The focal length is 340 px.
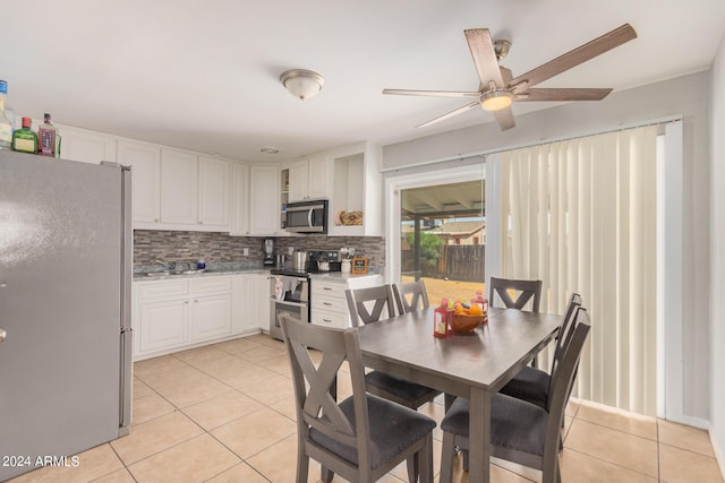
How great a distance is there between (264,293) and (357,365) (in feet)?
12.2

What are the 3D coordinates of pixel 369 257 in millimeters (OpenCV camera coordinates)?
(93, 199, 4309)

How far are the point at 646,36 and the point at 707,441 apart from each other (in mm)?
2500

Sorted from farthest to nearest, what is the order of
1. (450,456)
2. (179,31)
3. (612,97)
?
(612,97) > (179,31) > (450,456)

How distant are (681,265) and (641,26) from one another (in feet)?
5.13

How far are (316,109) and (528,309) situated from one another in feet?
8.39

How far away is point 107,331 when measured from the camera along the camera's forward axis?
7.09ft

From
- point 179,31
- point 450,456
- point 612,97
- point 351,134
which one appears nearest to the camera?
point 450,456

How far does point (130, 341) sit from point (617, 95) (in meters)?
3.91

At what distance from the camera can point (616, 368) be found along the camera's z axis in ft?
8.45

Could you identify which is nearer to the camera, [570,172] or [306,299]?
[570,172]

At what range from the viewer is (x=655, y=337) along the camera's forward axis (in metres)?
2.43

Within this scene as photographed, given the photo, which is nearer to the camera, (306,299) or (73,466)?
(73,466)

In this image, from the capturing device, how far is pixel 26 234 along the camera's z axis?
188 cm

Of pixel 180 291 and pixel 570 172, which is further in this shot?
pixel 180 291

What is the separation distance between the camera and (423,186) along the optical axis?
391 centimetres

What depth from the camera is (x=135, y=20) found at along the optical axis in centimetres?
181

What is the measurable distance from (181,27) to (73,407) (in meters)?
2.29

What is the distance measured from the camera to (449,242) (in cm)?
373

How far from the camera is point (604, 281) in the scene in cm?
262

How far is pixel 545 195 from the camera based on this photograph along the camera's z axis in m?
2.90

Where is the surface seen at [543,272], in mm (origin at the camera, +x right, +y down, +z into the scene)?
(1532, 259, 2908)

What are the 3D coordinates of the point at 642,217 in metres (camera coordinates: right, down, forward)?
(2.02, -0.17, 2.47)
